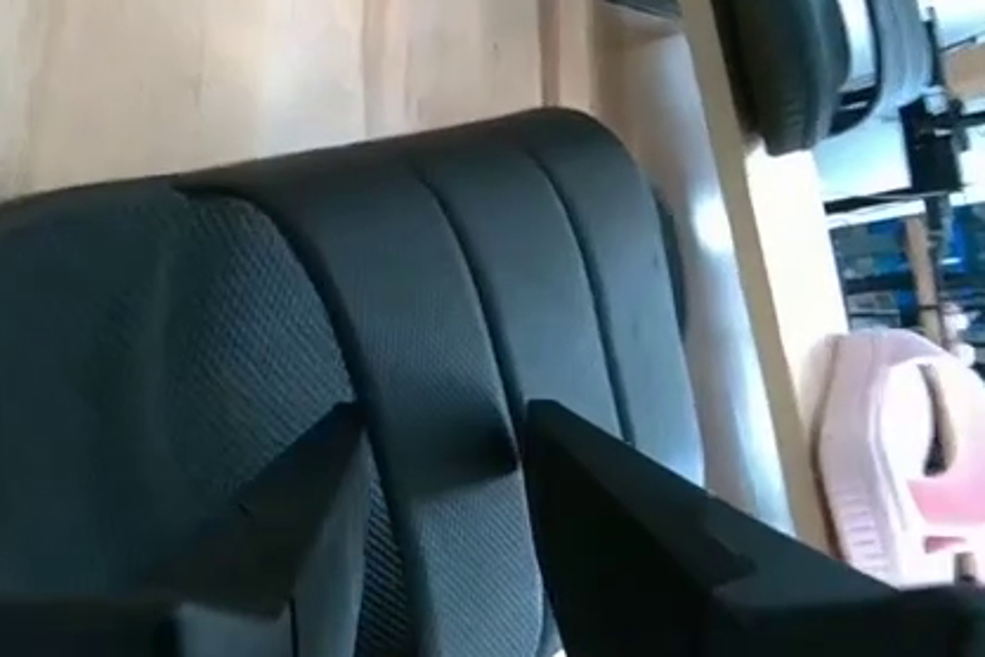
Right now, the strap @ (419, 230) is 29 millimeters from the gripper tips.
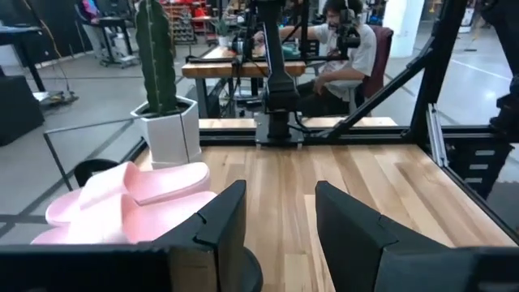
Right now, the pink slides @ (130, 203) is 342 millimeters from the gripper tips.
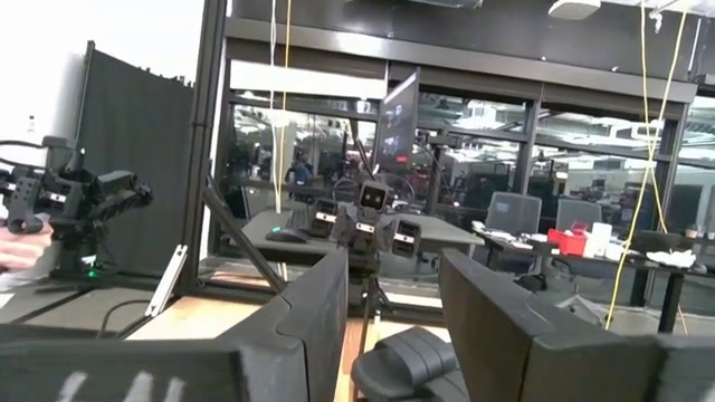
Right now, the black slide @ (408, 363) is 366 millimeters from the gripper tips.
